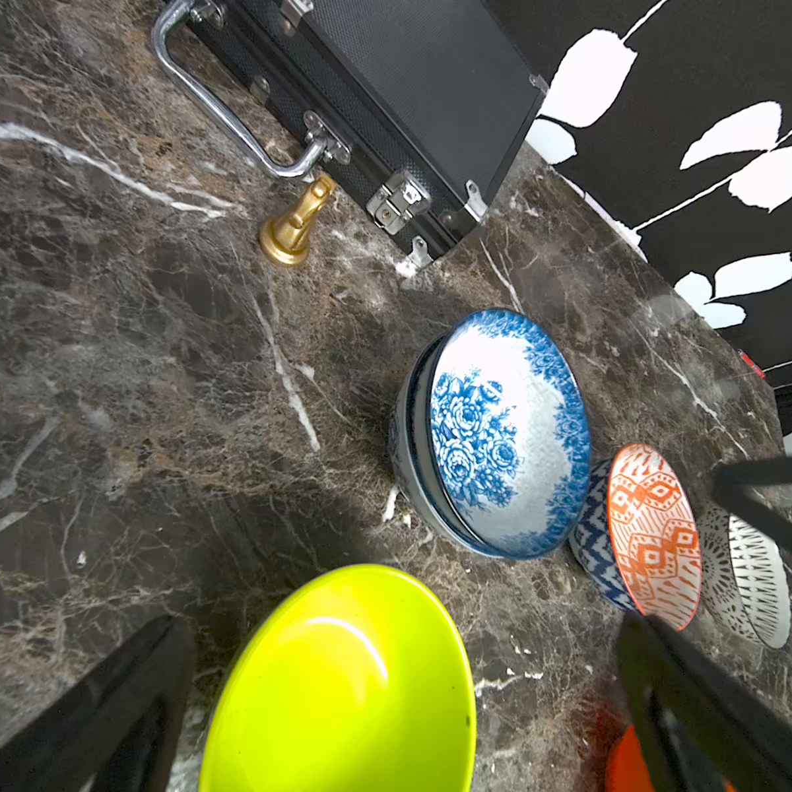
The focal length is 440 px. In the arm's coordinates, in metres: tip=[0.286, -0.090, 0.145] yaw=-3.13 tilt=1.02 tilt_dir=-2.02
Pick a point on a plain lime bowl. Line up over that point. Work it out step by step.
Plain lime bowl: at (347, 707)
Going straight down, the gripper lands at: (268, 615)
Offset right in the picture ≈ 0.057 m
Offset up in the picture ≈ -0.040 m
Picture right, in the arm's axes = (cos(yaw), sin(yaw)) = (cos(-3.13), sin(-3.13)) = (-1.000, -0.012)
Picture up, in the arm's axes = (-sin(yaw), cos(yaw)) = (0.012, -1.000)
Move = offset right × picture right + offset up × picture up = 0.057 × (-1.000, -0.012) + (-0.040) × (0.012, -1.000) = (-0.057, 0.039) m
Goal = tip + move = (0.286, -0.090) + (-0.057, 0.039) = (0.229, -0.051) m
Distance to move = √((-0.057)² + 0.039²) = 0.069 m
Lined up to begin with (within 0.02 m)? 0.069 ≥ 0.02, so no
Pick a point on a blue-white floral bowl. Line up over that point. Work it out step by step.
Blue-white floral bowl: at (510, 438)
Going straight down, the gripper lands at: (268, 615)
Offset right in the picture ≈ 0.148 m
Offset up in the picture ≈ 0.087 m
Picture right, in the arm's axes = (cos(yaw), sin(yaw)) = (cos(-3.13), sin(-3.13)) = (-1.000, -0.012)
Picture up, in the arm's axes = (-sin(yaw), cos(yaw)) = (0.012, -1.000)
Move = offset right × picture right + offset up × picture up = 0.148 × (-1.000, -0.012) + 0.087 × (0.012, -1.000) = (-0.147, -0.089) m
Goal = tip + move = (0.286, -0.090) + (-0.147, -0.089) = (0.139, -0.179) m
Distance to move = √((-0.147)² + (-0.089)²) = 0.172 m
Lined up to begin with (within 0.02 m)? 0.172 ≥ 0.02, so no
